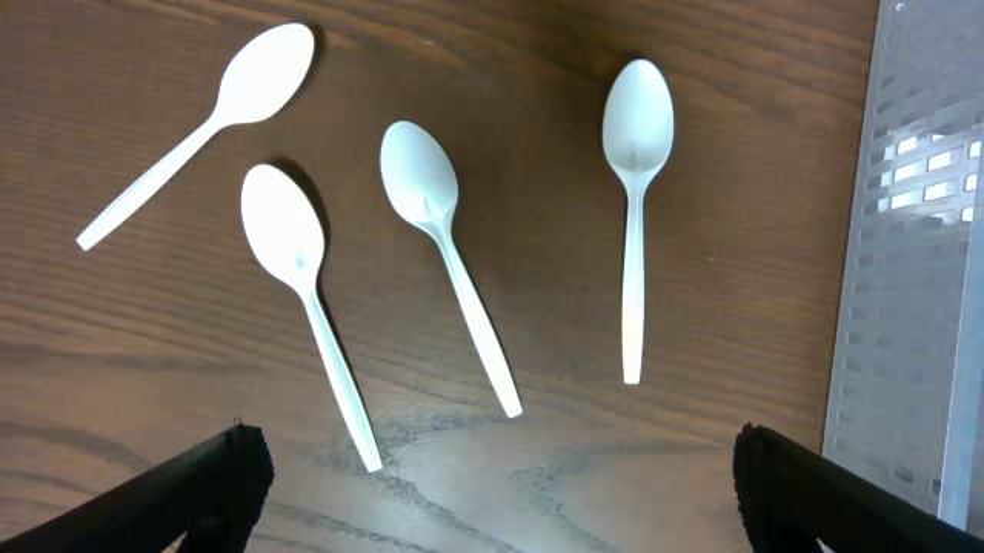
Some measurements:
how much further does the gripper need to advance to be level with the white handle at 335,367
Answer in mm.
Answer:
About 145 millimeters
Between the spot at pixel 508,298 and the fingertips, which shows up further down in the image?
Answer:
The fingertips
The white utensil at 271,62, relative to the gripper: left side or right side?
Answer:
Left
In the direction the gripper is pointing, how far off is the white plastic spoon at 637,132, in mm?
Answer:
About 197 millimeters
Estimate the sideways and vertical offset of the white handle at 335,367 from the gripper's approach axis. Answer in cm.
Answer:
8.4 centimeters to the left, then 8.7 centimeters down
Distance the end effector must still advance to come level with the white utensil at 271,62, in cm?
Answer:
About 21.2 centimeters
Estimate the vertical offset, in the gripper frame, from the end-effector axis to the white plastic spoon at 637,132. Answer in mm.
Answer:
25 millimeters up
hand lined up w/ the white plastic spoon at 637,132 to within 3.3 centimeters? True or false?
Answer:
False
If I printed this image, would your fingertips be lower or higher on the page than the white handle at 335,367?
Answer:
Lower
